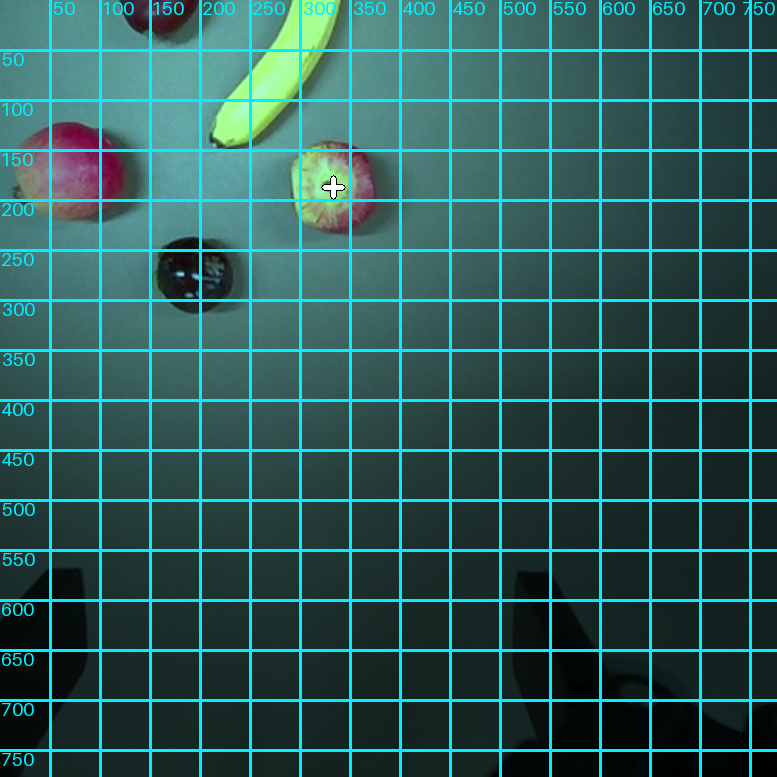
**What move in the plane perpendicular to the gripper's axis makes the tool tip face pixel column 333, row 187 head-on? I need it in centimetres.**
right 0.2, up 13.7

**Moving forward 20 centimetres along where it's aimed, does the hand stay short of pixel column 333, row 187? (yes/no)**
Yes

